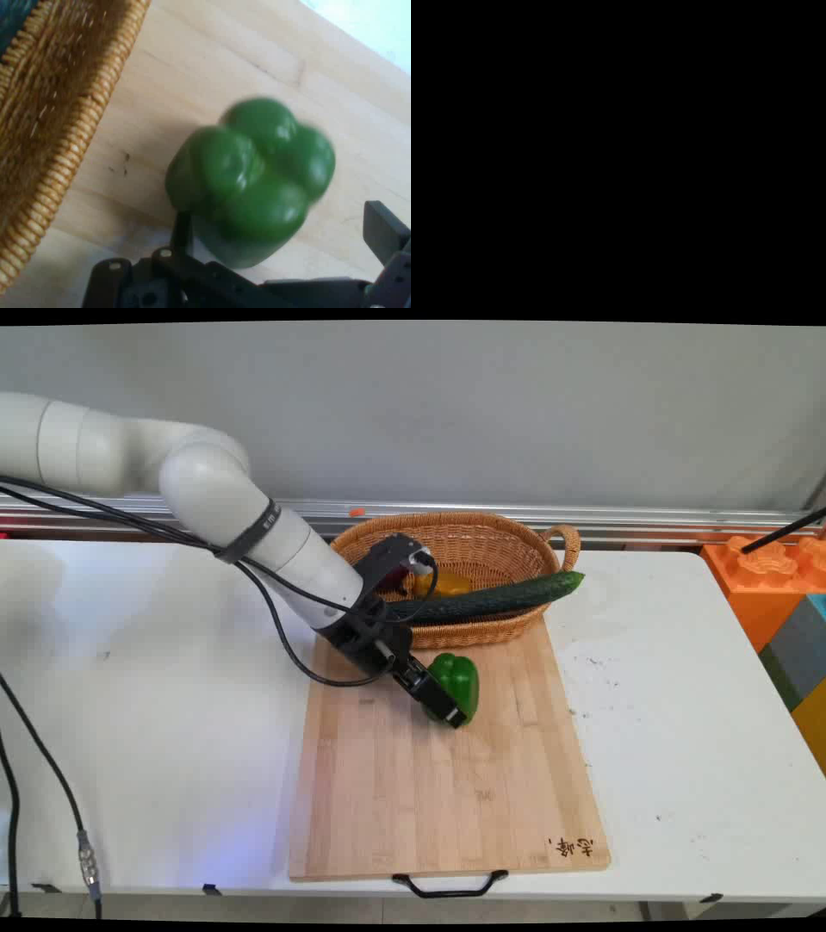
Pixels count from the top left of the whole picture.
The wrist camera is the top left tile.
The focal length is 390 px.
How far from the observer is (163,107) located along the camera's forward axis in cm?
22.8

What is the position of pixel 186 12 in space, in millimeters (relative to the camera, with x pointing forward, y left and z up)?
(249, 12, 90)

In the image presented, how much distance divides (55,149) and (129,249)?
8.6cm

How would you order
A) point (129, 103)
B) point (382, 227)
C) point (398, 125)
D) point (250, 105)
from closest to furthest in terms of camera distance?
point (382, 227), point (250, 105), point (129, 103), point (398, 125)

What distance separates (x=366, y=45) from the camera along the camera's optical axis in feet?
1.067

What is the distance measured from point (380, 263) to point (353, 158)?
73 millimetres

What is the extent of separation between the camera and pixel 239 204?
0.512 ft

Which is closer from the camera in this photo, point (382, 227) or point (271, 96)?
point (382, 227)

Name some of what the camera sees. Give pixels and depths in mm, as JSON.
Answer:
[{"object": "green bell pepper", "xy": [257, 180], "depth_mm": 161}]

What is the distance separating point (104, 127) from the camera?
21.1cm

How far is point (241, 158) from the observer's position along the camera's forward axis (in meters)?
0.157

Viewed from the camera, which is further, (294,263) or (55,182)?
(294,263)

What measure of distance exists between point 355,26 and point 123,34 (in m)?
0.246

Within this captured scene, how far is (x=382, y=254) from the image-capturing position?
0.512 feet

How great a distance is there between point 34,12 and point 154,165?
98 millimetres

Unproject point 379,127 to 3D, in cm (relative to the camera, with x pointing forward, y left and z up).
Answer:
(29.3, -13.0, 2.0)

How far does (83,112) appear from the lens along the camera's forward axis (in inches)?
5.35

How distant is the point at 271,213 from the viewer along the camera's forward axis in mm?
154
